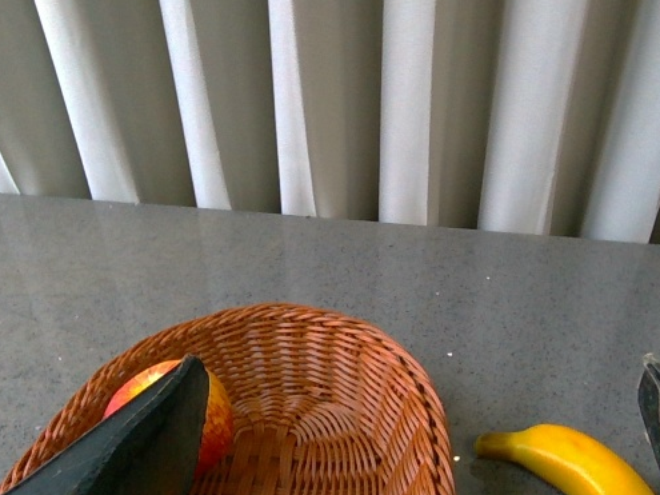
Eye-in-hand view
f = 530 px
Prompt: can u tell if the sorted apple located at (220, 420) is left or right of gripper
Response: left

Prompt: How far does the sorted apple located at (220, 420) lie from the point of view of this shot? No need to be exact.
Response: approx. 32 centimeters

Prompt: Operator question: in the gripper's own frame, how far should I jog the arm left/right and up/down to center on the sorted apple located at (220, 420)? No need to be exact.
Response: left: 10 centimeters and down: 17 centimeters

